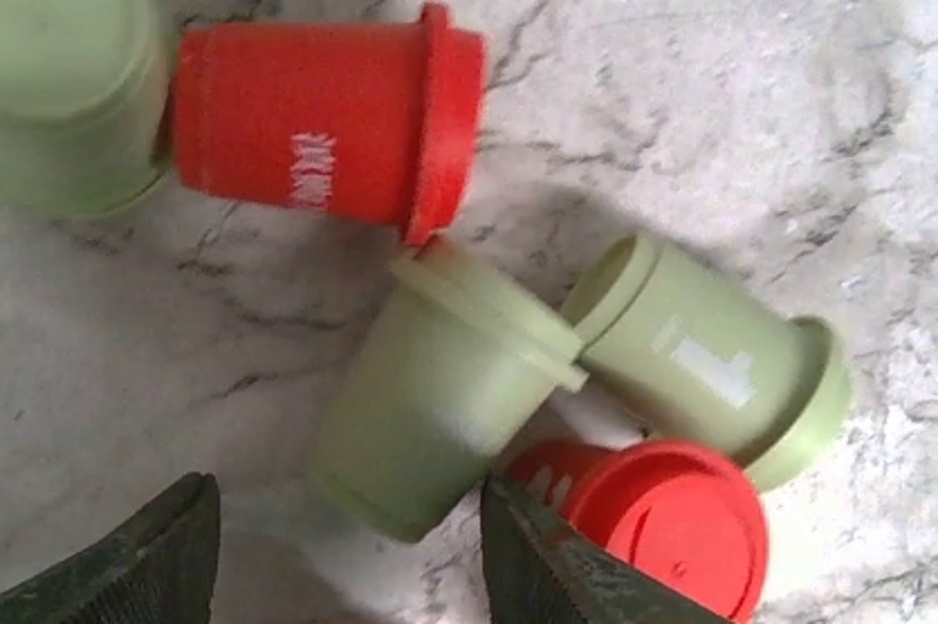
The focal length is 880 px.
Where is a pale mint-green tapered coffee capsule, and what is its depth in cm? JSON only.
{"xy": [739, 380], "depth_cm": 14.1}
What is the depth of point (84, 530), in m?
0.148
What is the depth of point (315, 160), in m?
0.120
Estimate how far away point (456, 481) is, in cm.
13.5
